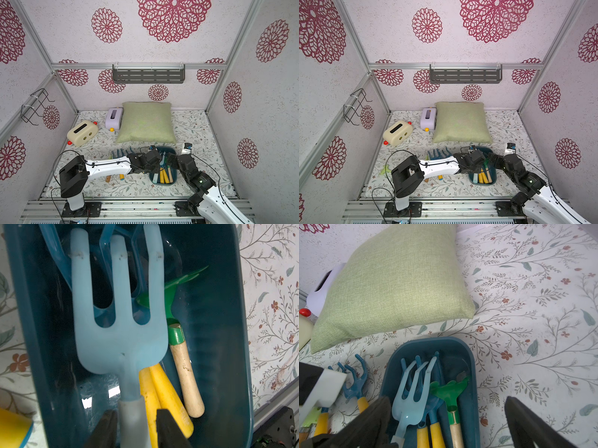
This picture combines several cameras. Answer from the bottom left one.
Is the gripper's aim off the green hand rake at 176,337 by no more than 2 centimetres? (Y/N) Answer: N
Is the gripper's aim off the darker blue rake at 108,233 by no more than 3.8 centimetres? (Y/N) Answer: N
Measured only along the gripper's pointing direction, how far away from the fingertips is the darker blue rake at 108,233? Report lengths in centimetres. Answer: about 6.3 centimetres
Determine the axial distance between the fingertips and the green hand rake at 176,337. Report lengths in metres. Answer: about 0.077 metres
